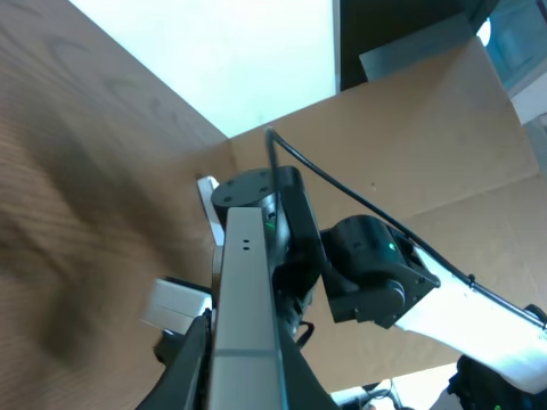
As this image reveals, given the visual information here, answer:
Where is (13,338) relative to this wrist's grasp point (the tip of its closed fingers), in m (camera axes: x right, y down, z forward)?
(-0.170, 0.057, 0.143)

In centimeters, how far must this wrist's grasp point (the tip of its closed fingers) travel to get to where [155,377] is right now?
34.2

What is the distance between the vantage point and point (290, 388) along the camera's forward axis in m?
0.062

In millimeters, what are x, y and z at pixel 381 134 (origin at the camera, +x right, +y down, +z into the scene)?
(307, -201, 1085)

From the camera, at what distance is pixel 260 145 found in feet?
3.840

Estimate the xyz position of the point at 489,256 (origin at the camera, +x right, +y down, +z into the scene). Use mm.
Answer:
(563, 136, 999)

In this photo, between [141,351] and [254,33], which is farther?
[254,33]

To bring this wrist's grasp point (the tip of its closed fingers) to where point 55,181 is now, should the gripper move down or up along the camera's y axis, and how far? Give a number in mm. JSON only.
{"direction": "up", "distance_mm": 56}

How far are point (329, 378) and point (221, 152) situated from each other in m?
0.691

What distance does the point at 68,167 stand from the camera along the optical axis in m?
0.358

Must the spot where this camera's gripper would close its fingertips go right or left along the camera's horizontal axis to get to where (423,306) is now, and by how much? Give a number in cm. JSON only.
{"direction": "right", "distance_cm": 12.5}

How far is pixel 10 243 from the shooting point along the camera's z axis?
0.858ft

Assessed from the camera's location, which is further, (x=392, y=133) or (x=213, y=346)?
(x=392, y=133)

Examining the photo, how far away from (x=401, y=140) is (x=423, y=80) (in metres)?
0.183

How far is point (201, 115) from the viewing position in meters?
0.949

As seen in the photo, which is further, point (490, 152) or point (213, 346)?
point (490, 152)

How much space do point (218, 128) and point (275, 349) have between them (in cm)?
105.0

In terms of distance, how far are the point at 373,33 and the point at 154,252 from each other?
85.4 centimetres

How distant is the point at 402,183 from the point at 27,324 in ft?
3.214

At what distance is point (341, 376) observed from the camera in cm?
101.2

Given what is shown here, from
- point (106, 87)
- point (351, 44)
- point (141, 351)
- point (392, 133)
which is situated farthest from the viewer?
point (392, 133)

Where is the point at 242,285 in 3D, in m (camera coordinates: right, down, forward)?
(-0.008, 0.020, 0.093)

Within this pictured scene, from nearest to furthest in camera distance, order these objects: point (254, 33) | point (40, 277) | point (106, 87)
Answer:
point (40, 277) → point (106, 87) → point (254, 33)

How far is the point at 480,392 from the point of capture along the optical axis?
40.7cm

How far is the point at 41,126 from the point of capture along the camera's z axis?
1.103 ft

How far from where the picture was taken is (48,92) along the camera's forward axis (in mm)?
363

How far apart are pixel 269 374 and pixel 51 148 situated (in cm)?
35.8
